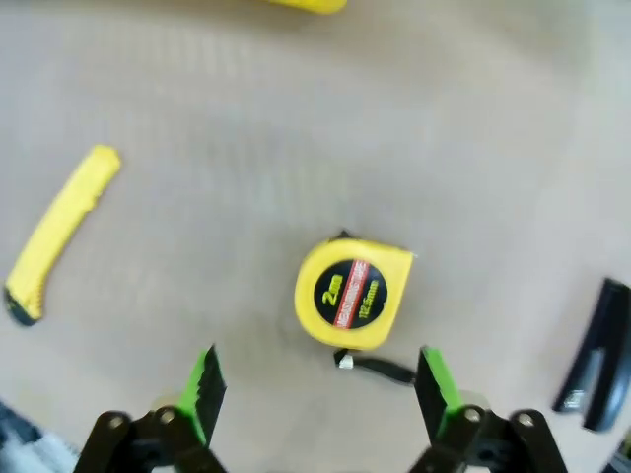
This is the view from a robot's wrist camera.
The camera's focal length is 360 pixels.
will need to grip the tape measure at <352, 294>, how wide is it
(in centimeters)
5.7 cm

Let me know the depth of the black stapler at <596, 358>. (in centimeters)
21.0 cm

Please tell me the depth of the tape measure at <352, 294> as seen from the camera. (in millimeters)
187 mm

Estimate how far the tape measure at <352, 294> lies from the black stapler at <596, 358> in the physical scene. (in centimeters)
21.3 cm

